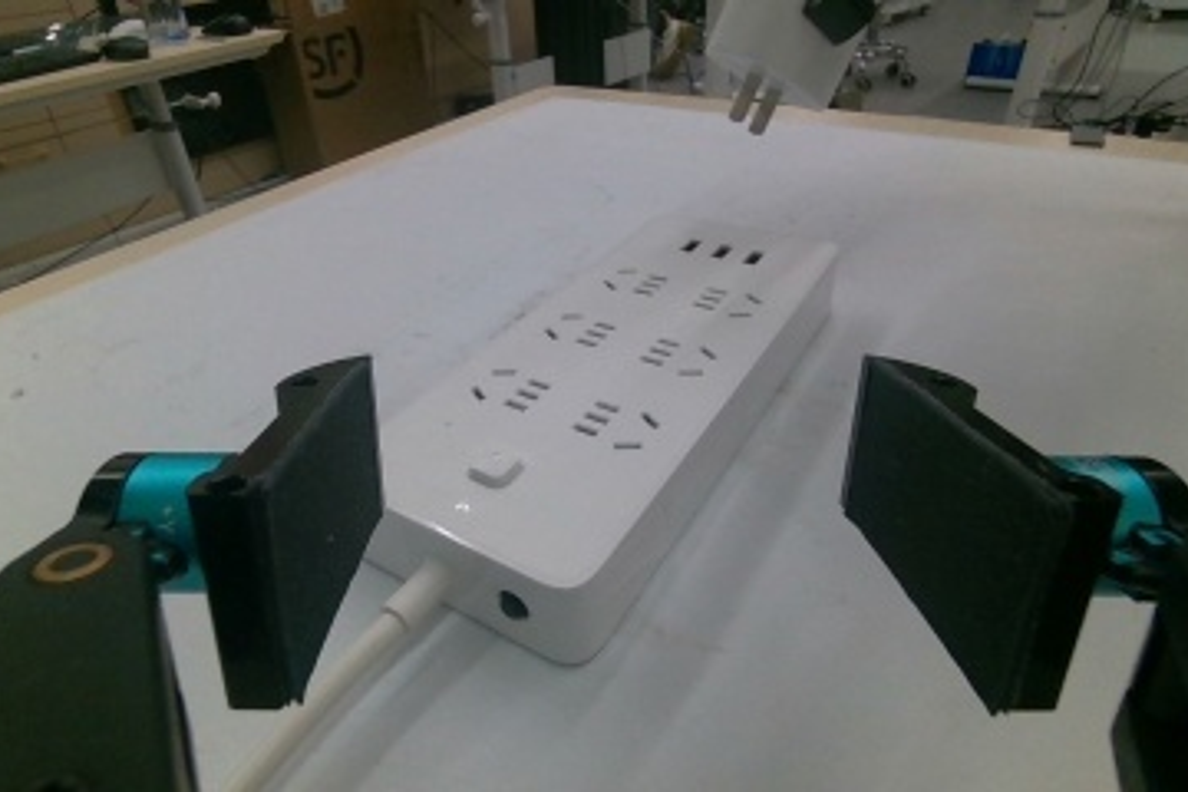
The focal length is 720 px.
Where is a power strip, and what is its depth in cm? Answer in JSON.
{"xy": [559, 457], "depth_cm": 20.2}
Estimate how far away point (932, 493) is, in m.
0.089
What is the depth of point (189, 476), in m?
0.080
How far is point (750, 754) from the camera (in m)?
0.160
